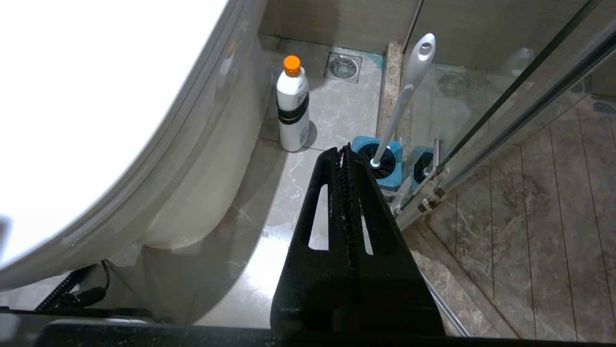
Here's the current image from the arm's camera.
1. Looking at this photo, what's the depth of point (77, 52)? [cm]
32.9 centimetres
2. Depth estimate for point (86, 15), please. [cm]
34.7 centimetres
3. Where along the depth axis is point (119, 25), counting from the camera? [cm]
34.3 centimetres
